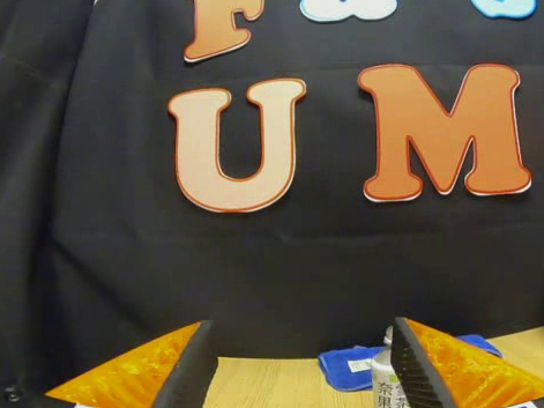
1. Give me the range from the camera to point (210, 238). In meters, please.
0.75 meters
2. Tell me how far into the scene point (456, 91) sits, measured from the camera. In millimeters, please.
661 millimeters
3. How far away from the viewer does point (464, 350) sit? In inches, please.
4 inches
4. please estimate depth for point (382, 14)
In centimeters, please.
74 centimeters
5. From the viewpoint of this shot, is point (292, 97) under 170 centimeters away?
Yes
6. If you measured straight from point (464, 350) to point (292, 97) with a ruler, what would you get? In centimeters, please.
70 centimeters
